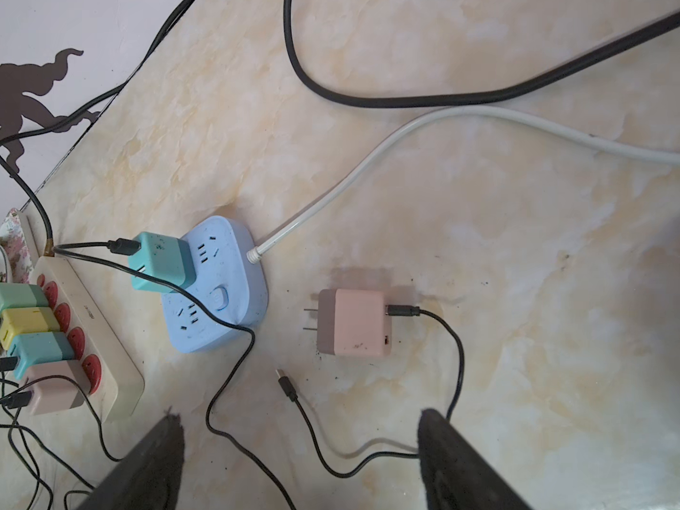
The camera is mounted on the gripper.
How far does the TCP still need to travel forward to reach the level of the teal adapter at 163,260? Give it in centimeters. Answer in a sentence.
Answer:
Looking down the gripper's axis, the fingertips are behind the teal adapter at 163,260 by 16.7cm.
Does the beige power strip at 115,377 lie on the left-hand or right-hand side of the gripper? Answer in a sentence.
Answer:
Measured against the claw, the beige power strip lies left.
Need the left-right offset of the teal adapter at 163,260 wrt the fingertips. Give it in centimeters. Answer in a sentence.
Answer:
The side-to-side move that centers the gripper on the teal adapter at 163,260 is 11.3cm to the left.
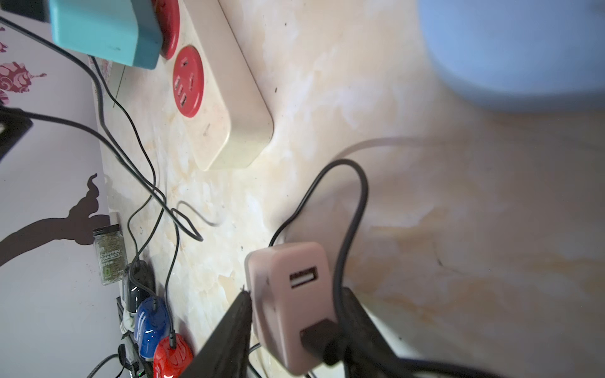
How far does the TCP still need to travel forward to reach the level of the pale blue square socket hub at 110,29? Give it in centimeters. Answer in a sentence.
Answer:
Looking down the gripper's axis, the fingertips are behind the pale blue square socket hub at 110,29 by 6.8cm.
Does the pale blue square socket hub at 110,29 lie on the left-hand or right-hand side of the gripper? Answer in a sentence.
Answer:
Measured against the claw, the pale blue square socket hub at 110,29 lies left.
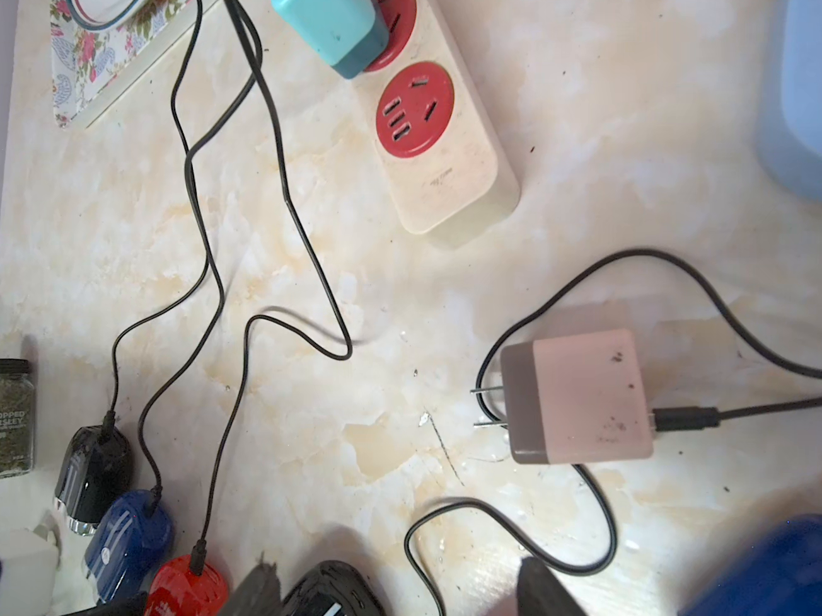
How far does the TCP still need to travel forward to reach the level of the pale blue square socket hub? Give it in centimeters. Answer in a sentence.
Answer:
Looking down the gripper's axis, the fingertips are behind the pale blue square socket hub by 13.1cm.
Does the pale blue square socket hub lie on the left-hand or right-hand side of the gripper? Answer in a sentence.
Answer:
Measured against the claw, the pale blue square socket hub lies left.
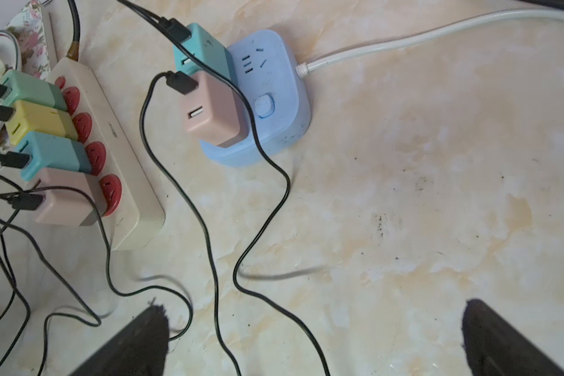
How far does the TCP still need to travel forward to reach the level of the blue socket block at 58,152? Give it in centimeters. Answer in a sentence.
Answer:
Looking down the gripper's axis, the fingertips are behind the blue socket block at 58,152 by 18.0cm.
Does the blue socket block at 58,152 lie on the left-hand or right-hand side of the gripper? Answer in a sentence.
Answer:
Measured against the claw, the blue socket block at 58,152 lies left.
